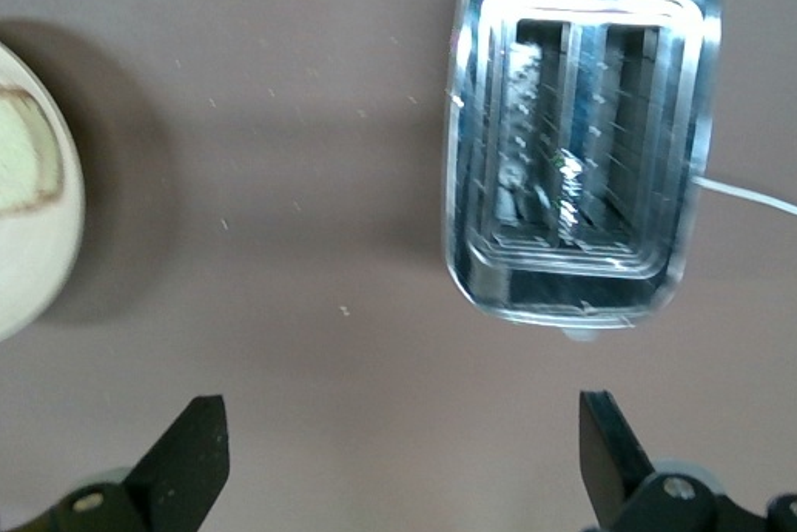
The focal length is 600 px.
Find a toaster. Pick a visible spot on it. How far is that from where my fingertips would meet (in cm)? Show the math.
Where the fingertips would meet: at (403, 403), depth ~ 16.4 cm
Toaster: at (580, 185), depth ~ 36.5 cm
Forward = object depth - fingertip depth = 36.5 - 16.4 = 20.1 cm
Right of the fingertips ~ 9.5 cm
Down from the fingertips ~ -6.0 cm
Total distance = sqrt(forward**2 + right**2 + down**2) = sqrt(20.1**2 + 9.5**2 + (-6.0)**2) = 23.0 cm
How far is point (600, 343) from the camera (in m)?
0.581
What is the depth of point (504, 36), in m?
0.349
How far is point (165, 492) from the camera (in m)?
0.116
